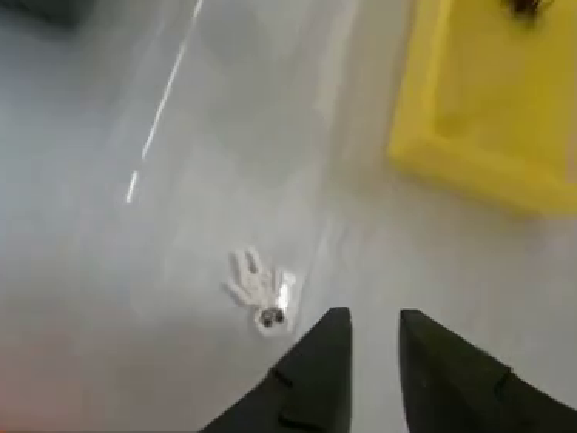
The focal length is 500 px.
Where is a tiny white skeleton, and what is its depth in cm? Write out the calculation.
Position in the image: (259, 285)
Endpoints: (236, 251), (286, 318)
Apparent size = sqrt((286 - 236)**2 + (318 - 251)**2) = 84 px
Physical size ~ 3.2 cm
Depth = focal length * physical size / apparent size = 500 * 3.2 / 84 = 19.0 cm
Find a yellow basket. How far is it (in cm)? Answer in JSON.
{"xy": [534, 124], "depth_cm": 24.5}
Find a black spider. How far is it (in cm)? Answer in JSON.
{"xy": [528, 0], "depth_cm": 25.3}
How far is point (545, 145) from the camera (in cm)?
24.5
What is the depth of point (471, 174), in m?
0.189
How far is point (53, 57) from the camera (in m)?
0.180
